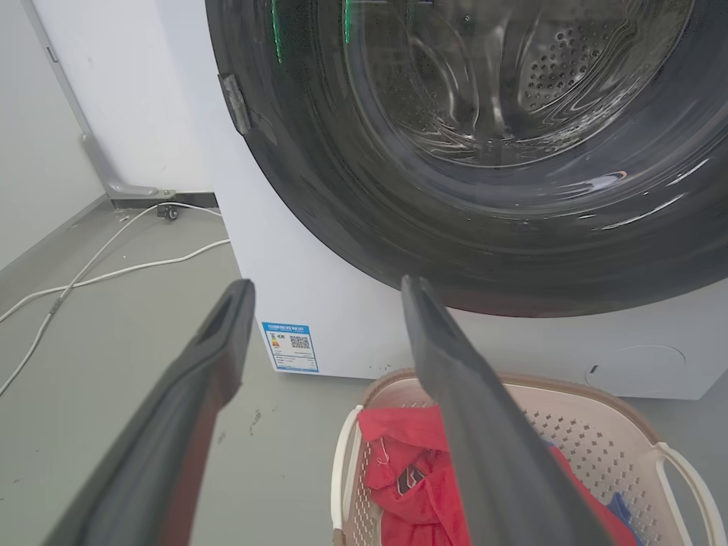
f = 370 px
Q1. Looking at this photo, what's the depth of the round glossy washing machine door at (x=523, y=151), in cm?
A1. The round glossy washing machine door at (x=523, y=151) sits about 38 cm away.

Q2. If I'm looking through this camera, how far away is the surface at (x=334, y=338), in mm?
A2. Approximately 518 mm.

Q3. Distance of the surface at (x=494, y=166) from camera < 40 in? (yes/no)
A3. yes

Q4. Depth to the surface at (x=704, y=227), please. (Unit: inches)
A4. Looks like 12 in.

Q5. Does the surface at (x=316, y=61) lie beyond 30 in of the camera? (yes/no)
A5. no

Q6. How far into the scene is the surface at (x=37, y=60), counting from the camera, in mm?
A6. About 822 mm from the camera.

